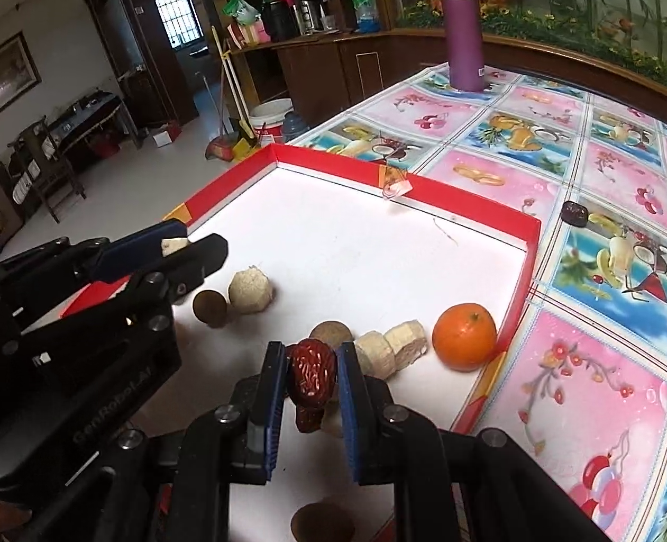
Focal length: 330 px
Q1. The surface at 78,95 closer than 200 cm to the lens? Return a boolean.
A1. false

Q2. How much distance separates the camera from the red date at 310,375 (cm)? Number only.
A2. 11.4

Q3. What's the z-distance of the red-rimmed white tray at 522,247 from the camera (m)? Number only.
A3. 0.207

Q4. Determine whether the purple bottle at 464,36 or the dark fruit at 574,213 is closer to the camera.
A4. dark fruit

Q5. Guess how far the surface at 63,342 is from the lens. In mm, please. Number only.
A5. 75

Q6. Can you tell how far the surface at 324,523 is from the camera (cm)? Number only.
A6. 10.3

